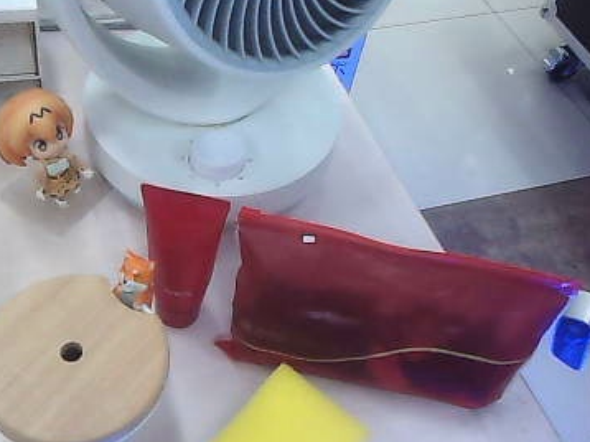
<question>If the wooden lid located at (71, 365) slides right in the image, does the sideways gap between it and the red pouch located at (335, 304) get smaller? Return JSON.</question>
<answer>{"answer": "yes"}</answer>
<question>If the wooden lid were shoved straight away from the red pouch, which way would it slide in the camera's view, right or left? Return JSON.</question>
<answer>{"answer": "left"}</answer>
